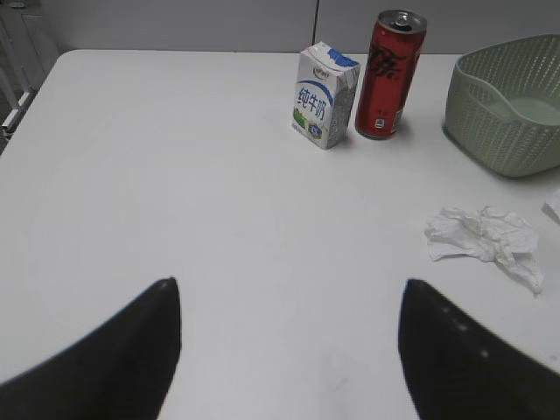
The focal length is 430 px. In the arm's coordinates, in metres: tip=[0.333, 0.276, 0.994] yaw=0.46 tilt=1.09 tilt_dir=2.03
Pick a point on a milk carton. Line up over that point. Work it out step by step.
Milk carton: pixel (327, 74)
Spot straight below the gripper: below the picture
Gap right in the picture: about 0.044 m
Gap up in the picture: about 0.335 m
Picture right, in the arm's axes = (cos(yaw), sin(yaw)) = (cos(0.46), sin(0.46)) = (0.896, 0.444)
Picture up, in the arm's axes = (-sin(yaw), cos(yaw)) = (-0.444, 0.896)
Move = gap right * picture right + gap up * picture up = 0.044 * (0.896, 0.444) + 0.335 * (-0.444, 0.896) = (-0.109, 0.320) m
New position = tip + move = (0.333, 0.276) + (-0.109, 0.320) = (0.224, 0.596) m
Distance to move = sqrt((-0.109)^2 + 0.320^2) = 0.338 m
Lined up before the move (within 0.02 m)? 0.338 >= 0.02, so no
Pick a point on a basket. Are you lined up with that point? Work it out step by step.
Basket: pixel (502, 109)
Spot straight below the gripper: below the picture
Gap right in the picture: about 0.223 m
Gap up in the picture: about 0.307 m
Picture right, in the arm's axes = (cos(yaw), sin(yaw)) = (cos(0.46), sin(0.46)) = (0.896, 0.444)
Picture up, in the arm's axes = (-sin(yaw), cos(yaw)) = (-0.444, 0.896)
Move = gap right * picture right + gap up * picture up = 0.223 * (0.896, 0.444) + 0.307 * (-0.444, 0.896) = (0.064, 0.374) m
New position = tip + move = (0.333, 0.276) + (0.064, 0.374) = (0.397, 0.650) m
Distance to move = sqrt(0.064^2 + 0.374^2) = 0.379 m
Lined up (within 0.02 m)? 0.379 >= 0.02, so no
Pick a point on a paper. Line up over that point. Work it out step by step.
Paper: pixel (491, 234)
Spot straight below the gripper: below the picture
Gap right in the picture: about 0.203 m
Gap up in the picture: about 0.198 m
Picture right, in the arm's axes = (cos(yaw), sin(yaw)) = (cos(0.46), sin(0.46)) = (0.896, 0.444)
Picture up, in the arm's axes = (-sin(yaw), cos(yaw)) = (-0.444, 0.896)
Move = gap right * picture right + gap up * picture up = 0.203 * (0.896, 0.444) + 0.198 * (-0.444, 0.896) = (0.094, 0.268) m
New position = tip + move = (0.333, 0.276) + (0.094, 0.268) = (0.427, 0.544) m
Distance to move = sqrt(0.094^2 + 0.268^2) = 0.284 m
Lined up before the move (within 0.02 m)? 0.284 >= 0.02, so no
